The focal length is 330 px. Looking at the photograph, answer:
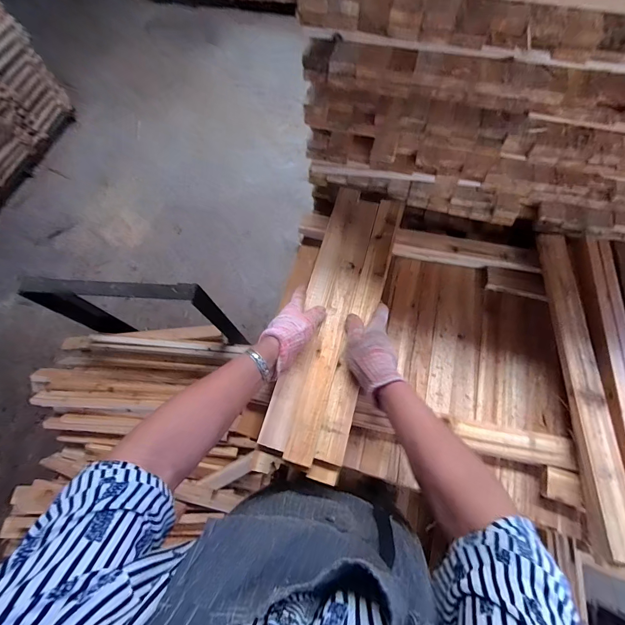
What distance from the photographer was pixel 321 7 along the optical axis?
44.2 centimetres

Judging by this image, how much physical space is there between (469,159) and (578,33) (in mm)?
205

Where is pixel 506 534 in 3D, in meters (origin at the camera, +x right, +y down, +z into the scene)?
(0.172, 0.197, 0.289)

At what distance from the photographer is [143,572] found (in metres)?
0.245

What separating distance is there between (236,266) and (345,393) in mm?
2062

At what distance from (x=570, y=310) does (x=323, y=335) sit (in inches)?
16.17

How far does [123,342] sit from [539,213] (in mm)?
1171

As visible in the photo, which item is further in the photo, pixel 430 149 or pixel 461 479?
pixel 430 149

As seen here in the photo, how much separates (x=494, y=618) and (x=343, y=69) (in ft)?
2.116

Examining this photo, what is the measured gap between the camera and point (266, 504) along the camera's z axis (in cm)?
48.6

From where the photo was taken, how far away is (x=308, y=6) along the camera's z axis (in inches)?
17.29

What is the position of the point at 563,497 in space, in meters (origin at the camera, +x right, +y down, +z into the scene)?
(0.356, 0.262, 0.462)

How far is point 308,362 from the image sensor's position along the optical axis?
0.522 metres

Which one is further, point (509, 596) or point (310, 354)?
point (310, 354)

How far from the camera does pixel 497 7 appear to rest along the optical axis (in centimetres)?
40.3

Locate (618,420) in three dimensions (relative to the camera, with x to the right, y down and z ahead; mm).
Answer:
(438, 155, 466)

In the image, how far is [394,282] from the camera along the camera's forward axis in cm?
65.6

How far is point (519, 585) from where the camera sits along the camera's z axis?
256 millimetres

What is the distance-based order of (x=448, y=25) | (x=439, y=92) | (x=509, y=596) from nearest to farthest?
(x=509, y=596)
(x=448, y=25)
(x=439, y=92)

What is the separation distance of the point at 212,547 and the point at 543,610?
253mm

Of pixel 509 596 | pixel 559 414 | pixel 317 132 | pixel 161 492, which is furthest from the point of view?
pixel 317 132

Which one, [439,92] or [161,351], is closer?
[439,92]

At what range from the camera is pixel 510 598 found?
246mm
